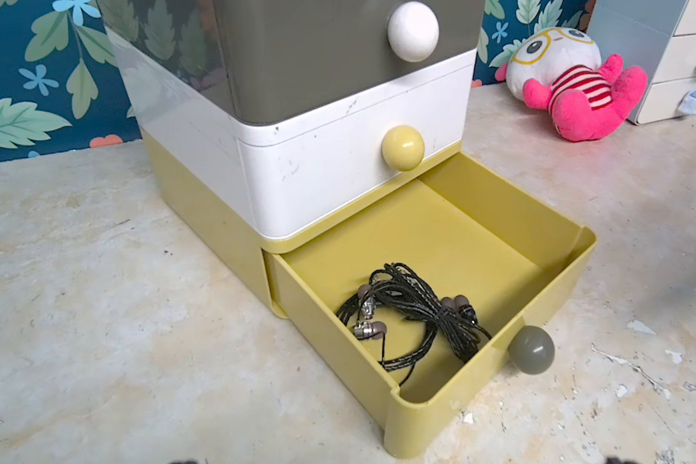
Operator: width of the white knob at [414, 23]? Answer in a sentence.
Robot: In reality, the white knob at [414, 23] is 0.028 m wide.
